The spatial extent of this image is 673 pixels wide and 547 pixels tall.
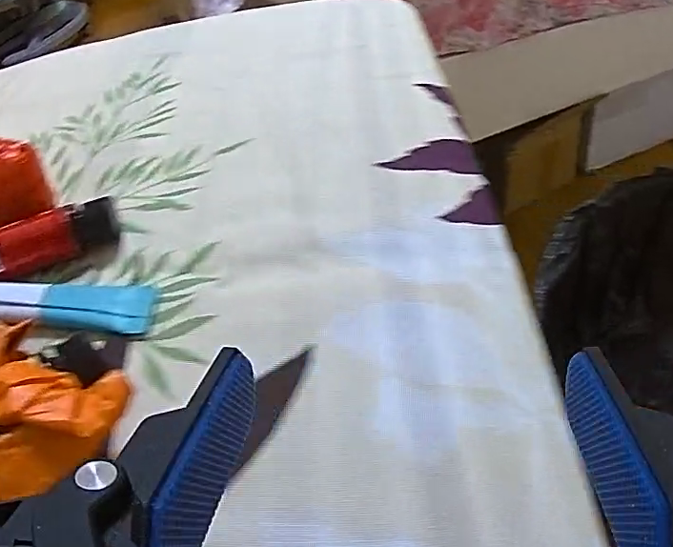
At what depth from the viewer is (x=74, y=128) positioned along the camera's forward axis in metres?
0.336

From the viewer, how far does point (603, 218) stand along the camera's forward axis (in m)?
0.320

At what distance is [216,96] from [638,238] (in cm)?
28.1

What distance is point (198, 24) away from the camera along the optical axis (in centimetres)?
42.4

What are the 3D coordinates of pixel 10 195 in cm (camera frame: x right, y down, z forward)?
(-15.8, -3.3, 25.1)

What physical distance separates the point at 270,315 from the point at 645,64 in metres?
1.060

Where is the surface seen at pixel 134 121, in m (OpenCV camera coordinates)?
(-0.122, -0.087, 0.328)

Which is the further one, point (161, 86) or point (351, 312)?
point (161, 86)

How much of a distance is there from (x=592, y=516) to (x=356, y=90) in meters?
0.252

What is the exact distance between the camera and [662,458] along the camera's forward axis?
0.246ft

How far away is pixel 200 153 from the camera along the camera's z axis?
29.5cm

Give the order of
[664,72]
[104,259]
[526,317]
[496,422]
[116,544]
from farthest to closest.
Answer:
[664,72] → [104,259] → [526,317] → [496,422] → [116,544]

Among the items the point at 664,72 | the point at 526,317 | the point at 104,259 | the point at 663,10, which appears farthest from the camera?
the point at 664,72

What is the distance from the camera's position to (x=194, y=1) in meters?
0.700

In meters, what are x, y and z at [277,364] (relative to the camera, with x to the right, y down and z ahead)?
(-0.021, 0.032, 0.203)

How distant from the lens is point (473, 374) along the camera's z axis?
0.193m

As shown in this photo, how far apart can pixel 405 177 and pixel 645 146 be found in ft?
3.869

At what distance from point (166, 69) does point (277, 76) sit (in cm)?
8.9

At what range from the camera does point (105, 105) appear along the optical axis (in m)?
0.352

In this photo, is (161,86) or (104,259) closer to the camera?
(104,259)

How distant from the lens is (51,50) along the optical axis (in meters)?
2.066

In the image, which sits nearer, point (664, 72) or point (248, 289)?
point (248, 289)

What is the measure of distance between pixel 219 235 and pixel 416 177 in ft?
0.302
